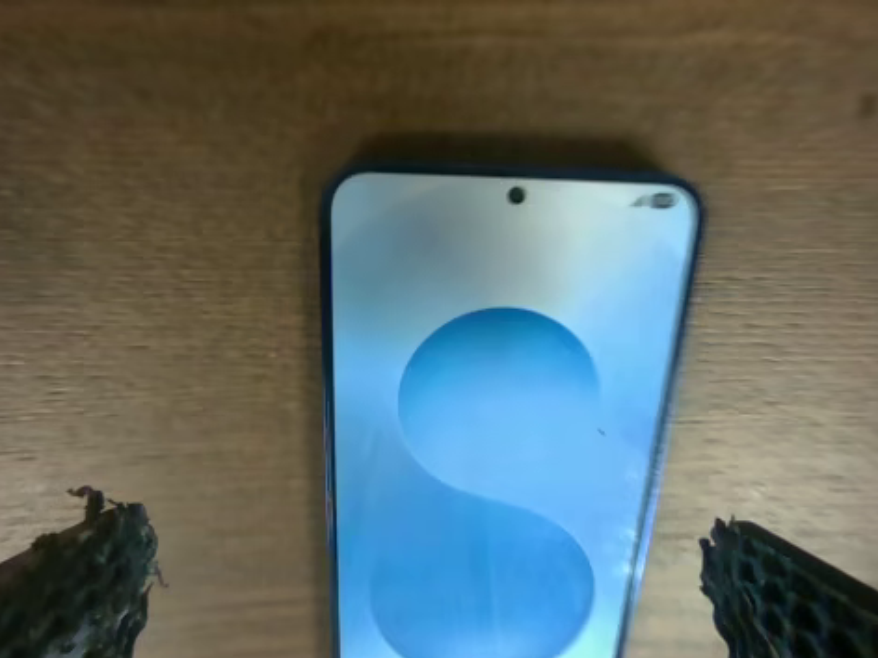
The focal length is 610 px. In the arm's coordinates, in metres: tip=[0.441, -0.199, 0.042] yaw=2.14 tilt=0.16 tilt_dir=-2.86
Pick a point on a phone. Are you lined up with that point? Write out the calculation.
Phone: at (508, 272)
Going straight down, the gripper lands at: (429, 434)
Error right in the image: about 0.016 m
Error up in the image: about 0.036 m
Image right, in the arm's axes = (cos(yaw), sin(yaw)) = (cos(2.14), sin(2.14)) = (-0.539, 0.842)
Image up, in the arm's axes = (-sin(yaw), cos(yaw)) = (-0.842, -0.539)
Move = error right * image right + error up * image up = 0.016 * (-0.539, 0.842) + 0.036 * (-0.842, -0.539) = (-0.039, -0.006) m
Target = tip + move = (0.441, -0.199) + (-0.039, -0.006) = (0.402, -0.205) m
Distance to move = sqrt((-0.039)^2 + (-0.006)^2) = 0.039 m
Lined up (within 0.02 m)? 0.039 >= 0.02, so no
